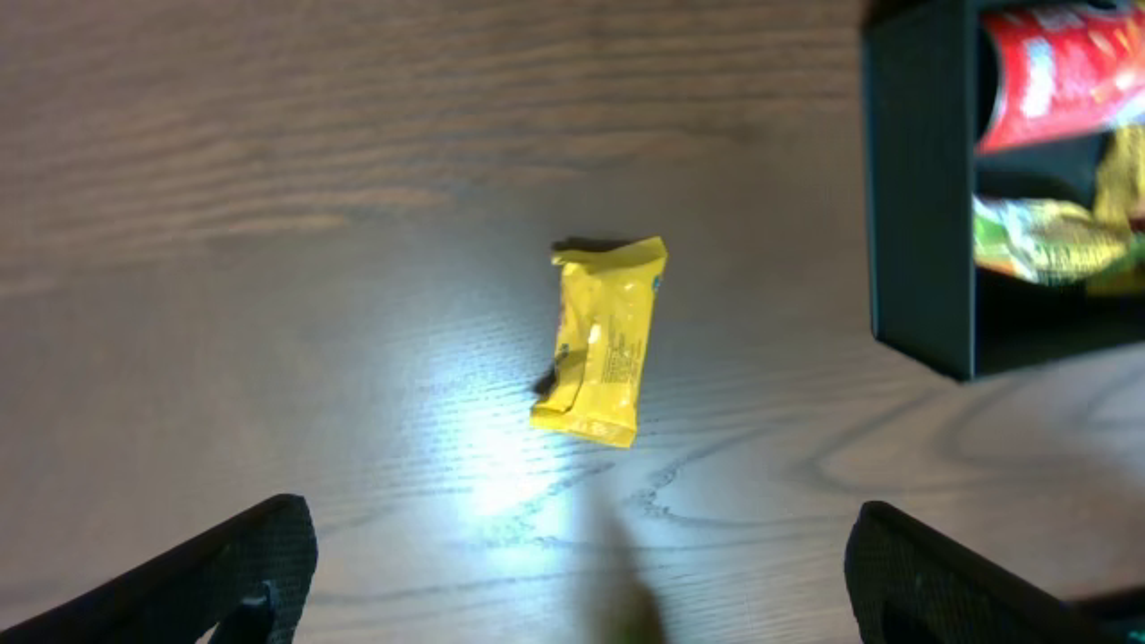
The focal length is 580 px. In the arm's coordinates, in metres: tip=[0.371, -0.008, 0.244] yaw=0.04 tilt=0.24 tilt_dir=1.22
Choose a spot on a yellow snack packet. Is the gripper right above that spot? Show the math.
Yellow snack packet: pixel (610, 279)
Spot straight below the gripper: (535, 280)
Error right in the image ≈ 0.039 m
Error up in the image ≈ 0.005 m
Image right, in the arm's axes = (cos(yaw), sin(yaw)) = (cos(0.04), sin(0.04)) = (0.999, 0.040)
Image up, in the arm's axes = (-sin(yaw), cos(yaw)) = (-0.040, 0.999)
Move = error right × image right + error up × image up = 0.039 × (0.999, 0.040) + 0.005 × (-0.040, 0.999) = (0.039, 0.007) m
Target = tip + move = (0.371, -0.008) + (0.039, 0.007) = (0.410, -0.001) m
Distance to move = √(0.039² + 0.007²) = 0.040 m
Lined up (within 0.02 m)? 0.040 ≥ 0.02, so no
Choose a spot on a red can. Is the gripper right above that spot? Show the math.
Red can: pixel (1060, 52)
Spot straight below the gripper: (535, 280)
Error right in the image ≈ 0.236 m
Error up in the image ≈ 0.118 m
Image right, in the arm's axes = (cos(yaw), sin(yaw)) = (cos(0.04), sin(0.04)) = (0.999, 0.040)
Image up, in the arm's axes = (-sin(yaw), cos(yaw)) = (-0.040, 0.999)
Move = error right × image right + error up × image up = 0.236 × (0.999, 0.040) + 0.118 × (-0.040, 0.999) = (0.231, 0.127) m
Target = tip + move = (0.371, -0.008) + (0.231, 0.127) = (0.602, 0.119) m
Distance to move = √(0.231² + 0.127²) = 0.264 m
Lined up (within 0.02 m)? 0.264 ≥ 0.02, so no
